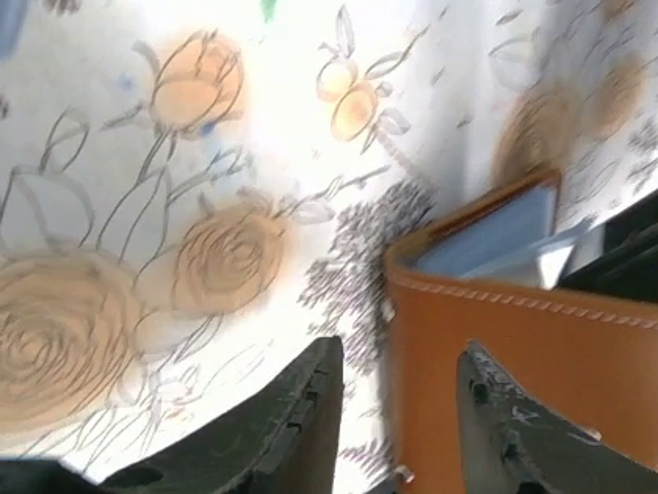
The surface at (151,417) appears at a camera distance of 0.156 metres.
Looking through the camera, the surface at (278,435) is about 0.090 metres away.
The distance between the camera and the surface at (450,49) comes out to 0.163 metres.
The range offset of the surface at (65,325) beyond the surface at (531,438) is 0.047 metres.
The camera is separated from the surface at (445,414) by 0.197 metres.
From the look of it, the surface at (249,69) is 0.133 metres from the camera.
